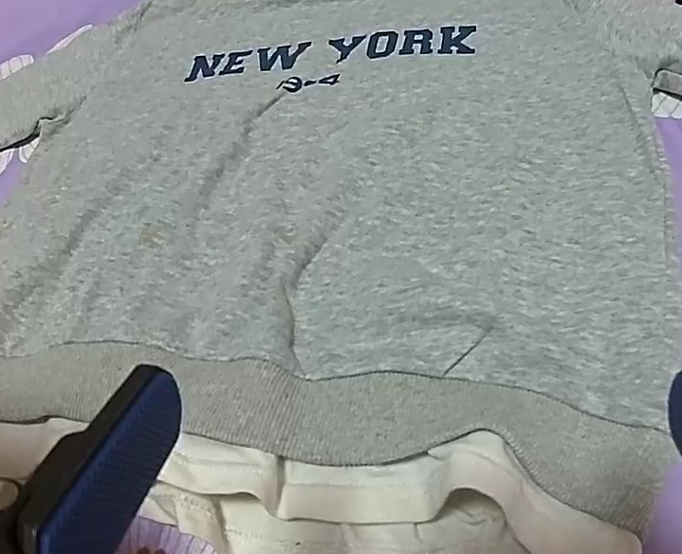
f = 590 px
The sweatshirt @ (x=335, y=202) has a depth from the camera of 30 cm.
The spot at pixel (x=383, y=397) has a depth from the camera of 23 cm.
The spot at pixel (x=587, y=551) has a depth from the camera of 17 cm.
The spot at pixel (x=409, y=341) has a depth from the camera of 24 cm.
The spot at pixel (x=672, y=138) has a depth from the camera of 28 cm.
